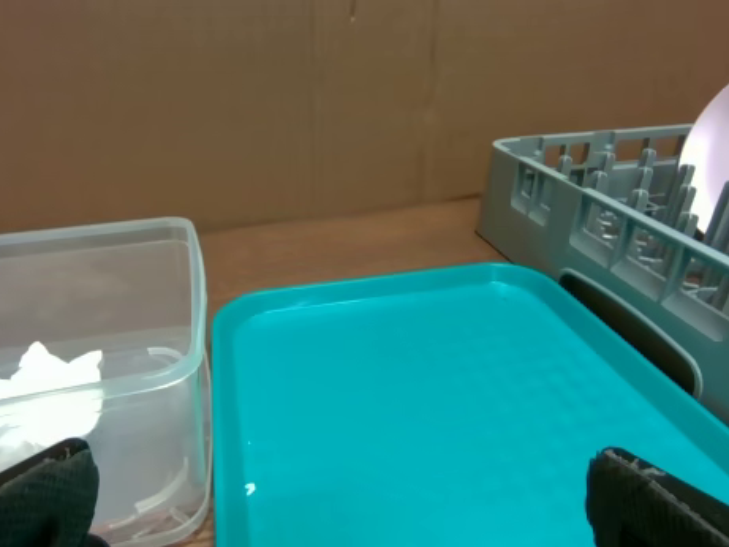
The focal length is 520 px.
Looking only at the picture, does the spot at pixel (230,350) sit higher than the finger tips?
yes
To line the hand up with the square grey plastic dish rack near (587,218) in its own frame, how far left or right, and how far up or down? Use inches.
right by 8.1 inches; down by 2.6 inches
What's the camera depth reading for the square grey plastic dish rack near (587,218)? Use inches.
~17.0 inches
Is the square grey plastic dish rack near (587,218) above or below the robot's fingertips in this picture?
above
